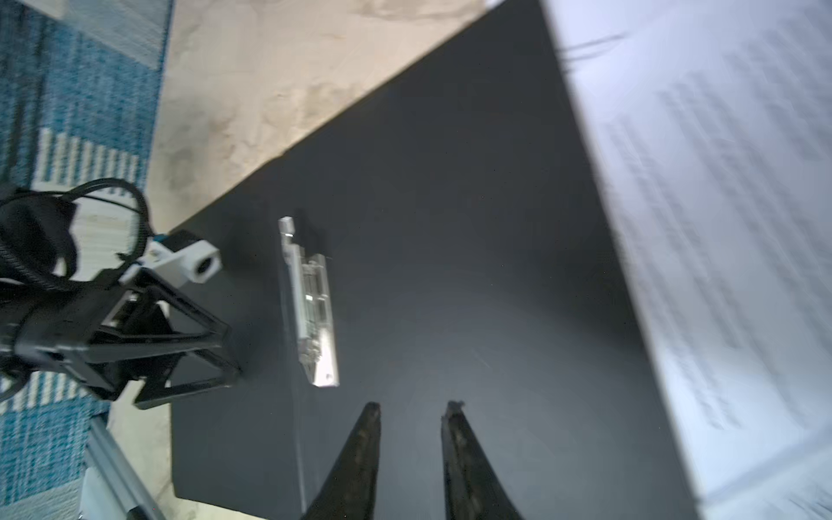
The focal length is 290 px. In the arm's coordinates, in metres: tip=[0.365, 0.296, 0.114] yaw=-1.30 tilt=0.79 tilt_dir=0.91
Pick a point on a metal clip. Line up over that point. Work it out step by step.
Metal clip: pixel (307, 269)
Spot straight below the gripper: (490, 366)
Gap right in the image: about -0.155 m
Gap up in the image: about 0.063 m
Image right, in the arm's axes = (cos(yaw), sin(yaw)) = (cos(-1.30), sin(-1.30)) = (0.267, -0.964)
Image up, in the arm's axes = (-sin(yaw), cos(yaw)) = (0.964, 0.267)
Move = gap right * image right + gap up * image up = -0.155 * (0.267, -0.964) + 0.063 * (0.964, 0.267) = (0.019, 0.166) m
New position = tip + move = (0.365, 0.296) + (0.019, 0.166) = (0.384, 0.462) m
Length of the move = sqrt(0.019^2 + 0.166^2) = 0.167 m
Lined up before moving (within 0.02 m)? 0.167 >= 0.02, so no
